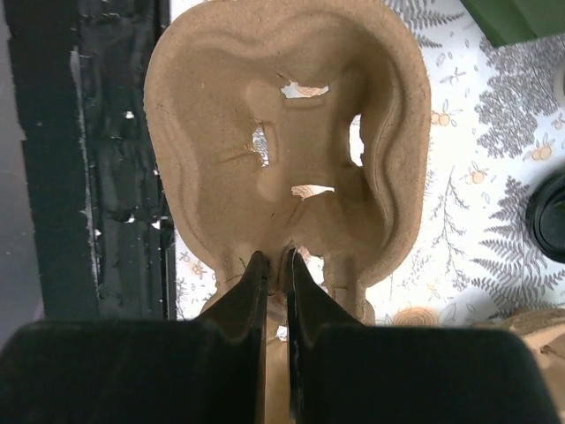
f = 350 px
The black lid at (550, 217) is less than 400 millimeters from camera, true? yes
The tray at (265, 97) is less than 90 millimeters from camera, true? no
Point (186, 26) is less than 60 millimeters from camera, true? no
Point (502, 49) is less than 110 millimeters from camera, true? no
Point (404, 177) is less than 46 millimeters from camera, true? no
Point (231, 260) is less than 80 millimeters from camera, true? no
